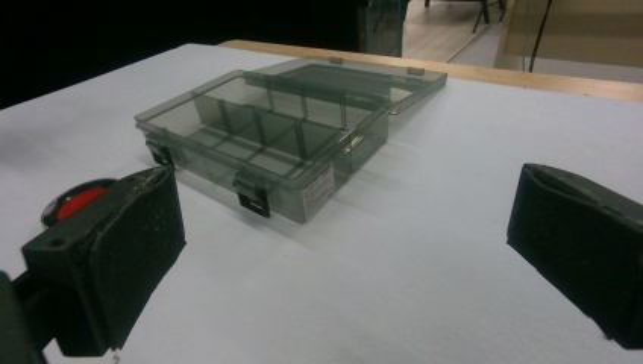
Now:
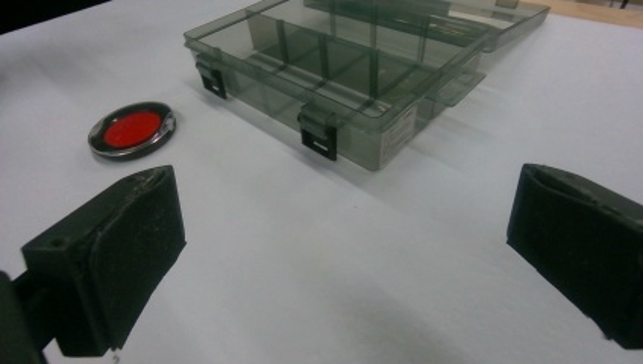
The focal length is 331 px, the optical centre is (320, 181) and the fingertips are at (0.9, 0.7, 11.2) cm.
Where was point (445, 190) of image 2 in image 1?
[362, 233]
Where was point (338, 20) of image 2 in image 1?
[275, 94]
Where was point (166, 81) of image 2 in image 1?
[119, 157]
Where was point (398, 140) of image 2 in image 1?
[320, 194]
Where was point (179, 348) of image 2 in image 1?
out of view
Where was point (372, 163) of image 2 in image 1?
[299, 216]
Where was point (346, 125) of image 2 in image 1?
[275, 185]
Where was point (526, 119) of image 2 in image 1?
[430, 166]
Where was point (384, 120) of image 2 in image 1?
[303, 179]
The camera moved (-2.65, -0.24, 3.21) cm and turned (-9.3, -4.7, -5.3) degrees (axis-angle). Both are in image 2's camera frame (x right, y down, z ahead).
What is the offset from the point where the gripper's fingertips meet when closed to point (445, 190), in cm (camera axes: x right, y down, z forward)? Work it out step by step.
Match in image 1: (362, 233)
Lens distortion: small
Without the rotation = (362, 233) rotated by (9.3, 4.7, 5.3) degrees = (387, 184)
Disparity in x = 387 - 445 = -58 px
Pixels from centre = 387 - 320 = 67 px
Depth = (focal length * move right - pixels from centre * move ahead) / disparity = (331 * (-2.65) - 67 * 3.21) / (-58) = (-877.15 - 215.07) / (-58) = -1092.22 / (-58) = 18.8 cm
Right of the camera = (x - centre x) * depth / focal length = (445 - 320) * 18.8 / 331 = 7.1 cm
Down from the camera = (y - centre y) * depth / focal length = (190 - 181) * 18.8 / 331 = 0.5 cm
Offset = (right, down, depth) - fingertips = (7.1, 0.5, 18.8) - (0.9, 0.7, 11.2) = (6.2, -0.2, 7.6) cm
Between the fingers? no
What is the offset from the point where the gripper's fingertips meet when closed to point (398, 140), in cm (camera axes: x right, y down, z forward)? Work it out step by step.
Match in image 1: (320, 194)
Lens distortion: small
Without the rotation = (320, 194) rotated by (9.3, 4.7, 5.3) degrees = (349, 141)
Disparity in x = 349 - 398 = -49 px
Pixels from centre = 349 - 320 = 29 px
Depth = (focal length * move right - pixels from centre * move ahead) / disparity = (331 * (-2.65) - 29 * 3.21) / (-49) = (-877.15 - 93.09) / (-49) = -970.24 / (-49) = 19.8 cm
Right of the camera = (x - centre x) * depth / focal length = (398 - 320) * 19.8 / 331 = 4.7 cm
Down from the camera = (y - centre y) * depth / focal length = (140 - 181) * 19.8 / 331 = -2.5 cm
Offset = (right, down, depth) - fingertips = (4.7, -2.5, 19.8) - (0.9, 0.7, 11.2) = (3.8, -3.2, 8.6) cm
Between the fingers? no
